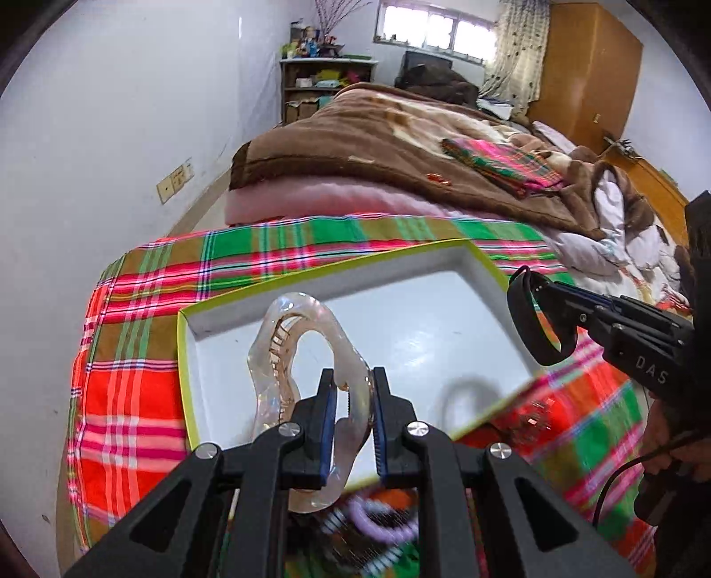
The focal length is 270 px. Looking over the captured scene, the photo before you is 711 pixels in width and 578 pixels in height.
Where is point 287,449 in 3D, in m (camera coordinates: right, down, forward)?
(-0.018, 0.040, 0.068)

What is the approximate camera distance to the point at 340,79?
1614 mm

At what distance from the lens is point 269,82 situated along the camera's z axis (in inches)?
54.19

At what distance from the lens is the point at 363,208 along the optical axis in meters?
0.396

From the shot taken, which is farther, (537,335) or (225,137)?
(225,137)

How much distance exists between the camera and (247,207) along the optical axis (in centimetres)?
40.3

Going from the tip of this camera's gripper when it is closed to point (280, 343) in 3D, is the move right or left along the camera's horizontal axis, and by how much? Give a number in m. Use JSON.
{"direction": "left", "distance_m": 0.028}

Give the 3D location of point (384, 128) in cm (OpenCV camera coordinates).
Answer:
(7.8, -41.6, 54.0)

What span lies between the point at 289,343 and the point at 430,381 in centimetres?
12.7

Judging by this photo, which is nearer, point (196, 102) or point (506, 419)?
point (506, 419)

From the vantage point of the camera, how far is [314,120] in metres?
0.470

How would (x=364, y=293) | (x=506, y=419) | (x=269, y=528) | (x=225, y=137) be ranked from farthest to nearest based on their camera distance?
(x=225, y=137) → (x=364, y=293) → (x=506, y=419) → (x=269, y=528)

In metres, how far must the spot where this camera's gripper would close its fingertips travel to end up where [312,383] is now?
0.065

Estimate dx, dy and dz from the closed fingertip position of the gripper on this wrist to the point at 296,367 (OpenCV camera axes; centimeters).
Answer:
(-4.0, 1.0, 6.2)

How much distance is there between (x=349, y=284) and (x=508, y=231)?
0.868 ft

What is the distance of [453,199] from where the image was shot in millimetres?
427

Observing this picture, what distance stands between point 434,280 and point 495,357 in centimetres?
9.4

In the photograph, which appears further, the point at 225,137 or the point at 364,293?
the point at 225,137

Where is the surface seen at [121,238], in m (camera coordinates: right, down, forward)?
(-0.757, -0.222, 0.643)

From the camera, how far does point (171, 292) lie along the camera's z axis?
0.222 metres

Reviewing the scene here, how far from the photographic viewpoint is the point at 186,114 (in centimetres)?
77.1

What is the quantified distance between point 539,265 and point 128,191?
1090mm

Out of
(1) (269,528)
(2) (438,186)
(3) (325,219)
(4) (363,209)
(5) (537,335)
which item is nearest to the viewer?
(1) (269,528)

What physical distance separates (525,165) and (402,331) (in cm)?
83.0

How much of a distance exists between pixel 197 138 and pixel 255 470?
1.335 meters

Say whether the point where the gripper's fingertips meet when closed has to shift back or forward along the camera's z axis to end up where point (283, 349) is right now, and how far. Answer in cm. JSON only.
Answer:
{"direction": "back", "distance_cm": 2.5}

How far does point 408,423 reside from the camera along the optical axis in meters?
0.078
